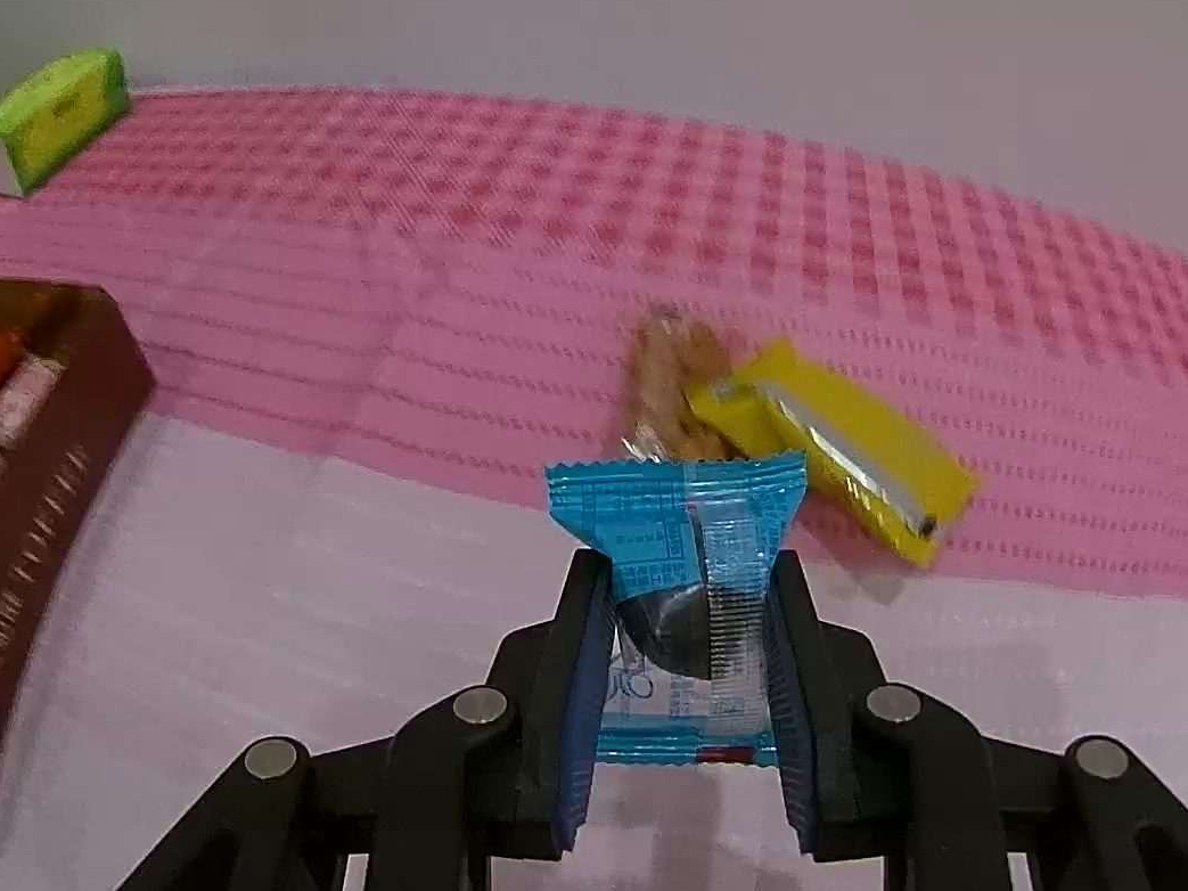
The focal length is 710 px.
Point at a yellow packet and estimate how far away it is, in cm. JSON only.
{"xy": [869, 454], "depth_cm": 23.3}
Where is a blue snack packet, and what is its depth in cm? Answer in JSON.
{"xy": [691, 536], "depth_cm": 11.2}
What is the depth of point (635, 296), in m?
0.31
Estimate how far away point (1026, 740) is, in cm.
19.1
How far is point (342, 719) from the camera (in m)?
0.18
